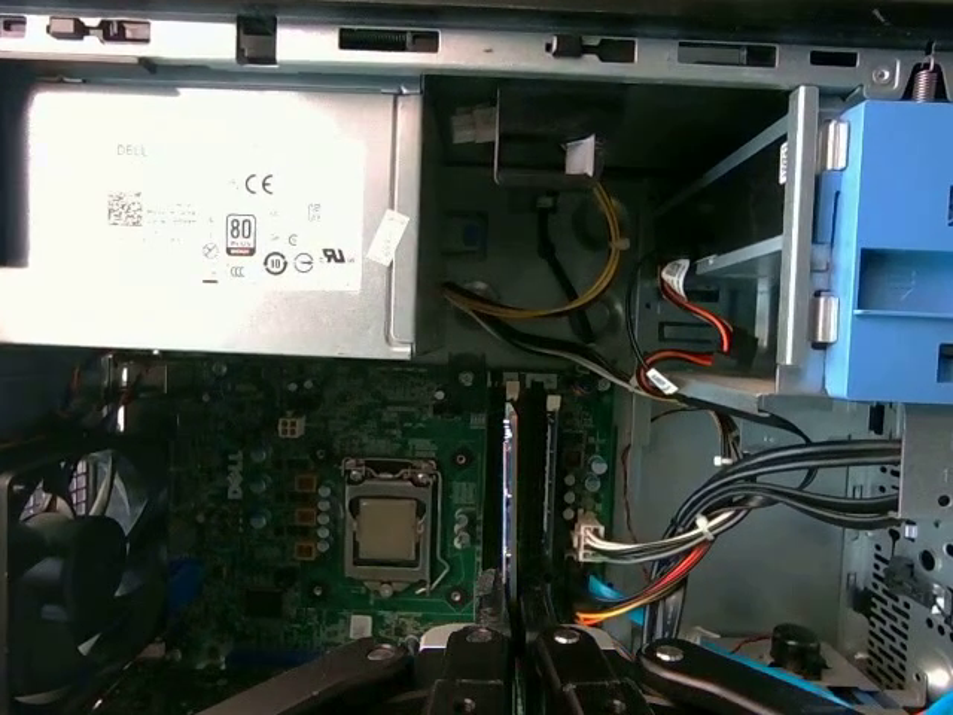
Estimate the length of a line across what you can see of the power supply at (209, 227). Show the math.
True size ~ 7.5 cm
Edge pixels: (204, 351), (215, 89)
Size in the image = sqrt((215 - 204)**2 + (351 - 89)**2) = 262 px
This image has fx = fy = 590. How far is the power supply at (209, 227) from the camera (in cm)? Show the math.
Depth = focal length * true size / size in the image = 590 * 7.5 / 262 = 16.9 cm
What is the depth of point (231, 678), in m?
0.298
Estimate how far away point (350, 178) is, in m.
0.169
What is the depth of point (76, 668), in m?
0.217
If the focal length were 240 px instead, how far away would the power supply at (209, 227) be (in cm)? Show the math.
Depth = focal length * true size / size in the image = 240 * 7.5 / 262 = 6.9 cm
